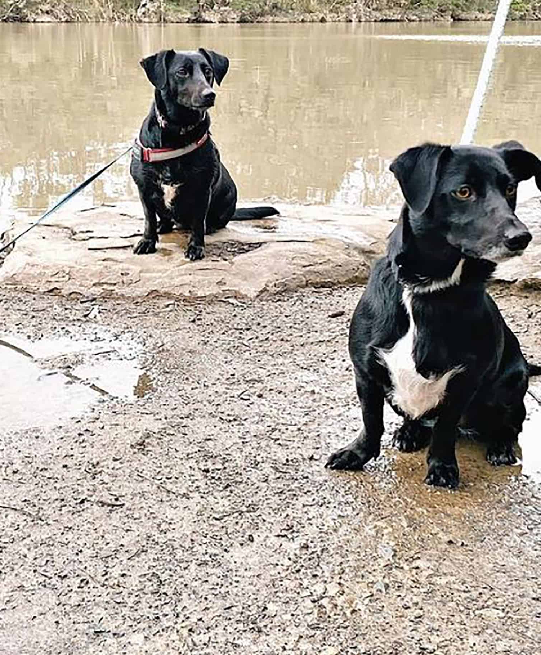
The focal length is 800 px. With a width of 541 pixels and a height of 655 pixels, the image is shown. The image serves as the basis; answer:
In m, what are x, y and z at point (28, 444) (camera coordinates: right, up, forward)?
(-0.93, -0.45, 3.11)

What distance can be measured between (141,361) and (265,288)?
114cm

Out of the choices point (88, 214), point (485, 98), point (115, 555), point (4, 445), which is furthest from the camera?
point (485, 98)

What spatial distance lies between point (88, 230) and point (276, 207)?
1.64 metres

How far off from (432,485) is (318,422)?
2.09 feet

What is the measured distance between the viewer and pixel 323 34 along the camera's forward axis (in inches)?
1188

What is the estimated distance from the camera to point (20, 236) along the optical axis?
16.0 feet

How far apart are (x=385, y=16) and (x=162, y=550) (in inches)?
1736

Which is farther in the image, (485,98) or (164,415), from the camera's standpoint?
(485,98)

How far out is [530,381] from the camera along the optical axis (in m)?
3.70

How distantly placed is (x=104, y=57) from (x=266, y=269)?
16.6 m

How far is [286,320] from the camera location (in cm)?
450

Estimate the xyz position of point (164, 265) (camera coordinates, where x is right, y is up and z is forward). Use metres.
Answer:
(-0.66, 0.38, 4.98)

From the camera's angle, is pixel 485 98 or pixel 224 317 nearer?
pixel 224 317

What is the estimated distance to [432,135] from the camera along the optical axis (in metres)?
10.8

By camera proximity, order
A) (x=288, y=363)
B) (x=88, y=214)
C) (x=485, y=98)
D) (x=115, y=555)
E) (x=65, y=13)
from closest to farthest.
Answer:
(x=115, y=555), (x=288, y=363), (x=88, y=214), (x=485, y=98), (x=65, y=13)

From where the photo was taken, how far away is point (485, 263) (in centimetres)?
257

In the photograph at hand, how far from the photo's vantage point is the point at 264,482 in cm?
289

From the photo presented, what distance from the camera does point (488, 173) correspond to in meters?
2.53

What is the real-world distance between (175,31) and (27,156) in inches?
914

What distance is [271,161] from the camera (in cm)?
930

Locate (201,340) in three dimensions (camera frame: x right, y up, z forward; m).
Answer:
(-0.36, -0.07, 4.21)
